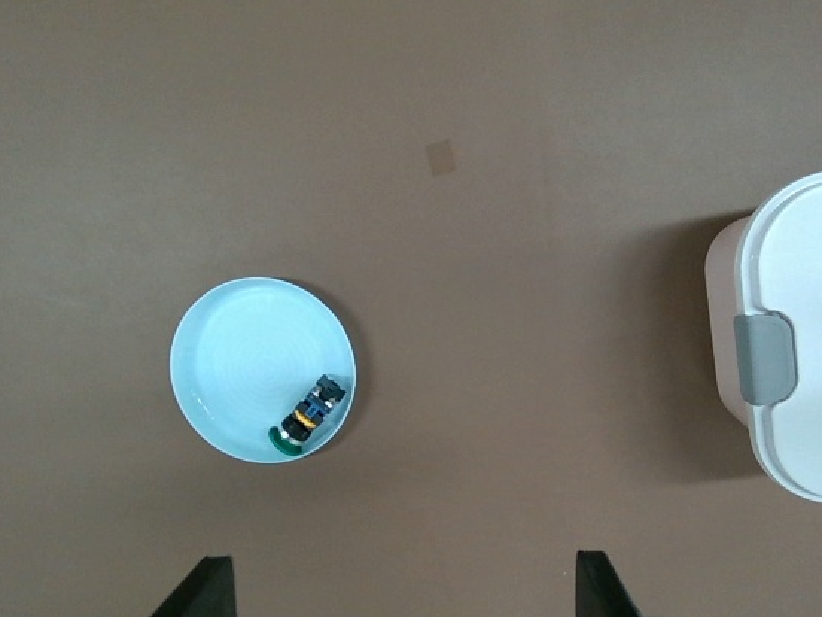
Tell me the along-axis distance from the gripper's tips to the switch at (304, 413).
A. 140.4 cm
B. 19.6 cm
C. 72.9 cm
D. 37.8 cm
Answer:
D
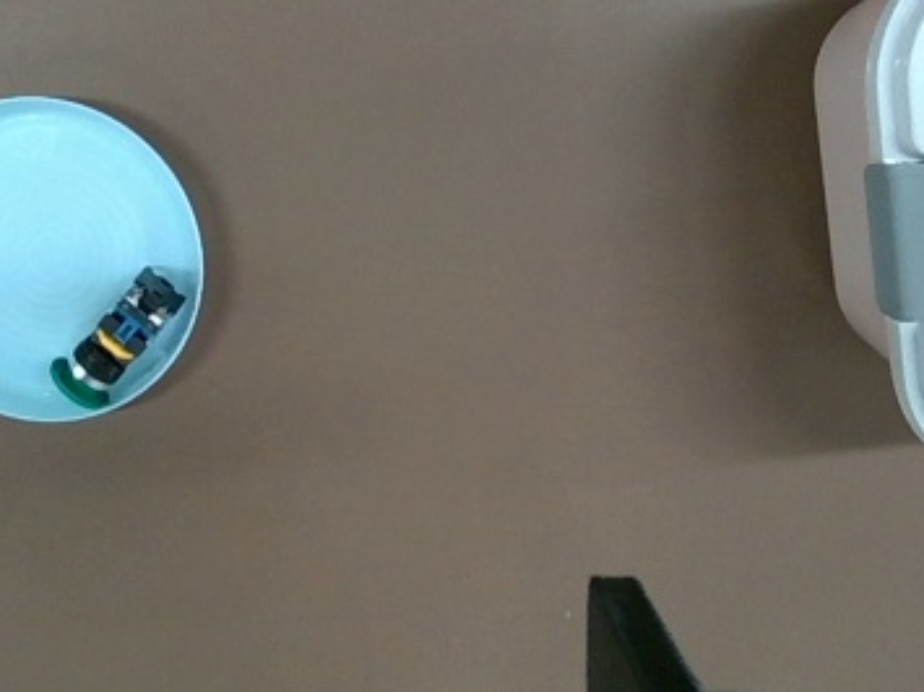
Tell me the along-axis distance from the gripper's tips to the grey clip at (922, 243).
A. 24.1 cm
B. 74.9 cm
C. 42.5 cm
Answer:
A
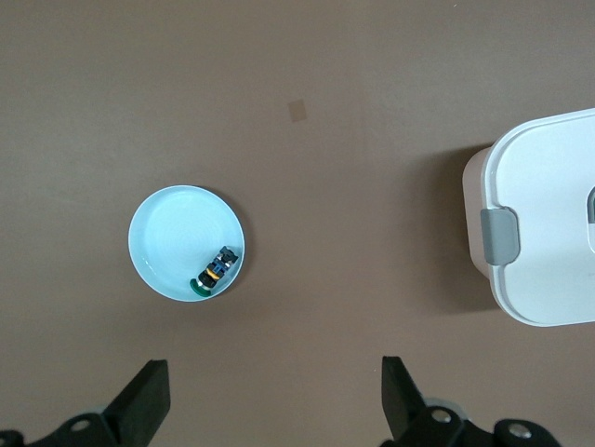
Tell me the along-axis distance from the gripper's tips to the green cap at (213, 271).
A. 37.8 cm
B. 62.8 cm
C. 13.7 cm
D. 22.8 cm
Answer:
A
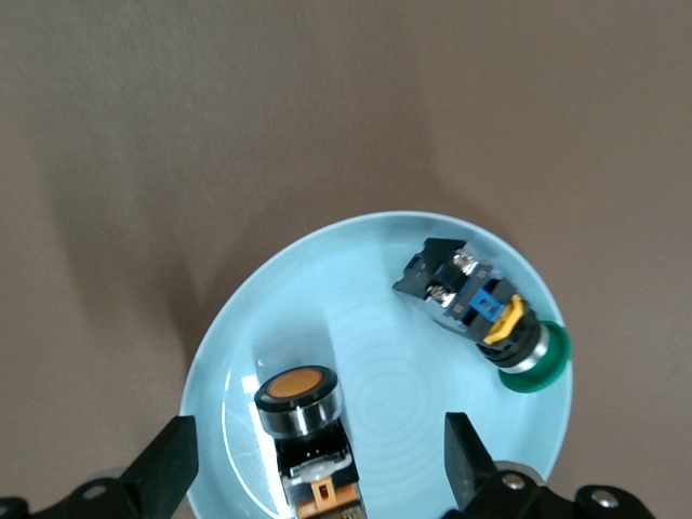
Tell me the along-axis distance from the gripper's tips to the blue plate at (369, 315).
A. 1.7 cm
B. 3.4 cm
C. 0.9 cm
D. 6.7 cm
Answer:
B
